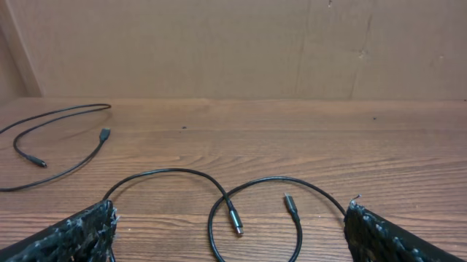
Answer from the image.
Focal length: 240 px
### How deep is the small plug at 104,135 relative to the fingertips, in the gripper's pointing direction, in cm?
Approximately 32.7 cm.

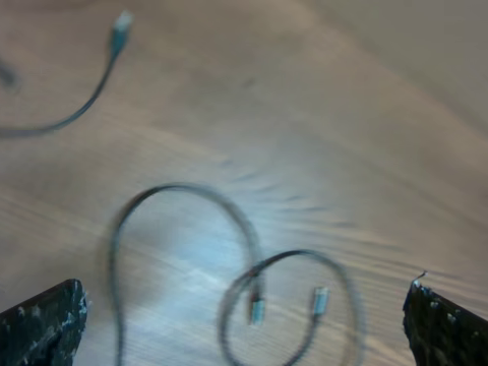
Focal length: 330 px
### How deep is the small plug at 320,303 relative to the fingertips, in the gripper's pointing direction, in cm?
Approximately 21.0 cm.

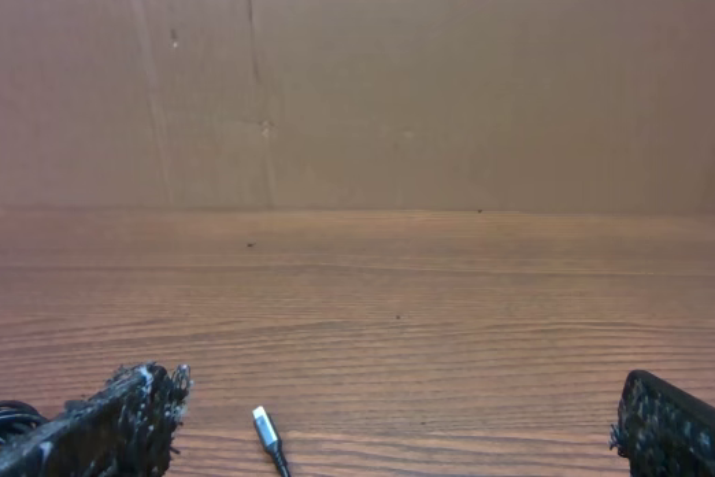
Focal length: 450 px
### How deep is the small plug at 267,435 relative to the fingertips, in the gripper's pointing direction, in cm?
Approximately 13.6 cm.

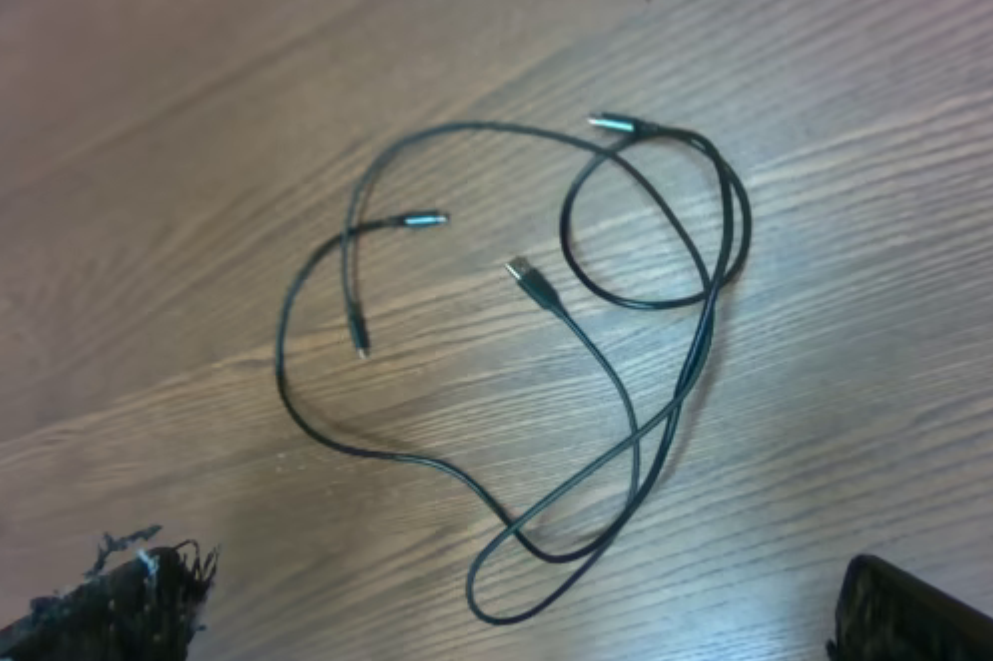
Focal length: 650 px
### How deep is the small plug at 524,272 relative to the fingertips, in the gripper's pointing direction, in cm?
Approximately 33.4 cm.

